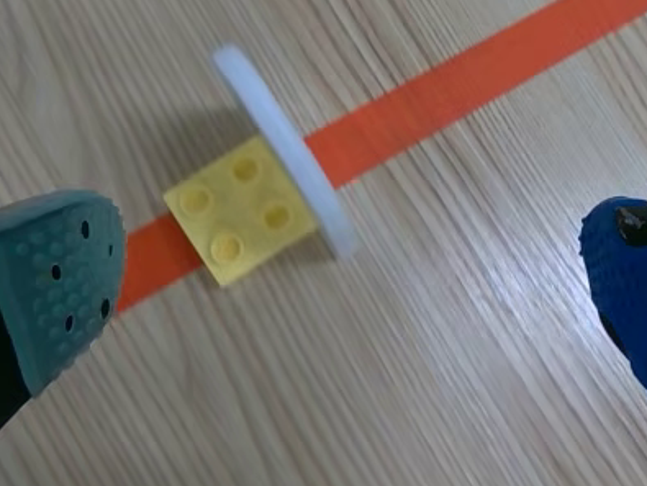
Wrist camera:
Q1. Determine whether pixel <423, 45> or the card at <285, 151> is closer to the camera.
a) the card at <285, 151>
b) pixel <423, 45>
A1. a) the card at <285, 151>

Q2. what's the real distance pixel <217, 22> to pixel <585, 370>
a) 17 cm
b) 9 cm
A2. a) 17 cm

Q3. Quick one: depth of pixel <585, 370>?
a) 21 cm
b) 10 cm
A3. a) 21 cm

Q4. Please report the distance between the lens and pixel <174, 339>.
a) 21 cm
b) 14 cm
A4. a) 21 cm

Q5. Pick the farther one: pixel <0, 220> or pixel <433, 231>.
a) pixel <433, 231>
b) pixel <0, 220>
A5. a) pixel <433, 231>

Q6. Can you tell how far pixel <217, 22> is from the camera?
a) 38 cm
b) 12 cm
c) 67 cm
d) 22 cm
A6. d) 22 cm

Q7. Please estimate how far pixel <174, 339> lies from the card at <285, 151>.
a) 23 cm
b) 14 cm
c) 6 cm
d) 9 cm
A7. d) 9 cm

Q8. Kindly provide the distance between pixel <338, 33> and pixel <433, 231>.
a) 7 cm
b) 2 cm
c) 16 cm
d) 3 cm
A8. a) 7 cm

